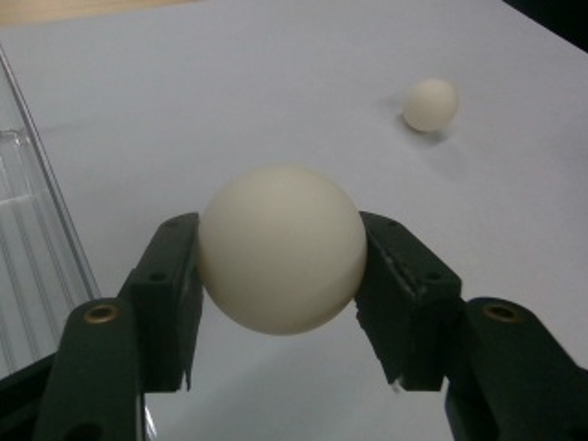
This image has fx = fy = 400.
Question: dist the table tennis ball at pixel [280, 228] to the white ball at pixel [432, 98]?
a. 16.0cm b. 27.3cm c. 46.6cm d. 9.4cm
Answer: b

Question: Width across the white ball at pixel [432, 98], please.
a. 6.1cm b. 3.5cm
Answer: b

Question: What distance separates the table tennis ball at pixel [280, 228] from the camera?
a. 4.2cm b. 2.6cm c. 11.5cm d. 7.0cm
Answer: d

